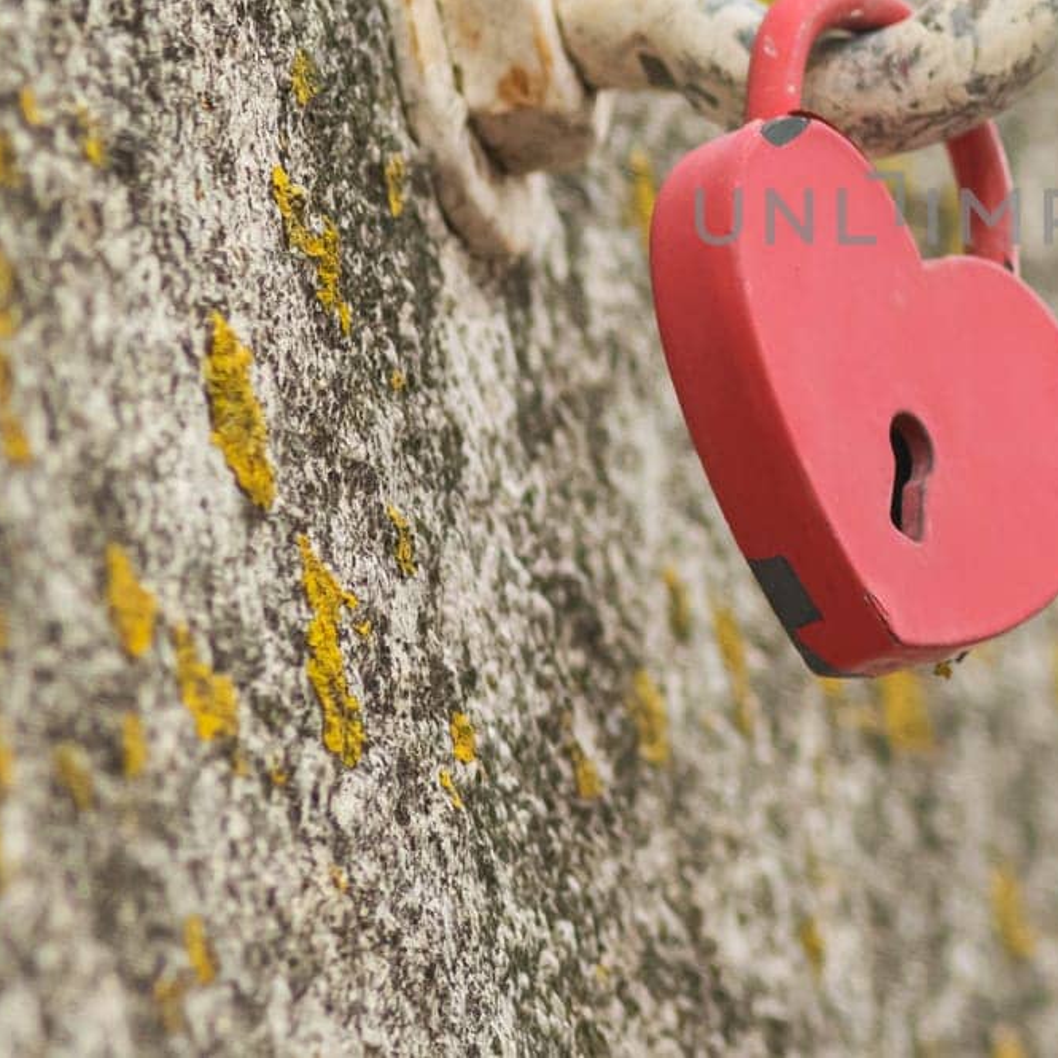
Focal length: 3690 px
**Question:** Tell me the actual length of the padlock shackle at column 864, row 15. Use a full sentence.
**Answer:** The estimate for the length of the padlock shackle at column 864, row 15 is 3.2 centimeters.

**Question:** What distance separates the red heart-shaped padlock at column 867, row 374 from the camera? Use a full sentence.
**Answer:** The estimated depth of the red heart-shaped padlock at column 867, row 374 from the camera is 32.0 centimeters.

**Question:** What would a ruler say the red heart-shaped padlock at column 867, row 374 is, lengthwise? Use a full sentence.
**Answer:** The length of the red heart-shaped padlock at column 867, row 374 is about 5.6 centimeters.

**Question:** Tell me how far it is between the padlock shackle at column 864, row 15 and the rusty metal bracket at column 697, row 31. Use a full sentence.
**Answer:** Taking depth into account, the padlock shackle at column 864, row 15 and the rusty metal bracket at column 697, row 31 are 1.7 centimeters apart.

